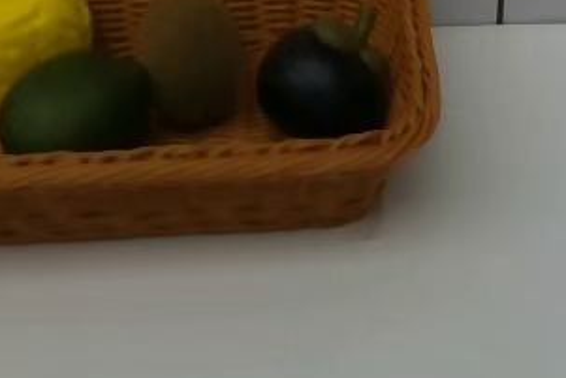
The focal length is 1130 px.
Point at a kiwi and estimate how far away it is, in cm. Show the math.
Position in the image: (188, 53)
Edge pixels: (144, 68), (241, 43)
Span in pixels = sqrt((241 - 144)^2 + (68 - 43)^2) = 100 px
Real span ≈ 5.2 cm
Depth = focal length * real span / span in pixels = 1130 * 5.2 / 100 = 58.8 cm
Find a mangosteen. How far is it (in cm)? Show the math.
Position in the image: (324, 78)
Edge pixels: (258, 98), (388, 62)
Span in pixels = sqrt((388 - 258)^2 + (98 - 62)^2) = 135 px
Real span ≈ 6.8 cm
Depth = focal length * real span / span in pixels = 1130 * 6.8 / 135 = 56.9 cm
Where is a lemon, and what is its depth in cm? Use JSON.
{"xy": [12, 34], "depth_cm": 56.7}
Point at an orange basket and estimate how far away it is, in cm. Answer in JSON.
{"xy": [126, 204], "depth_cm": 53.5}
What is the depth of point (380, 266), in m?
0.554
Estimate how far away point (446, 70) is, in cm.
66.9
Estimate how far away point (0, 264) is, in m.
0.563
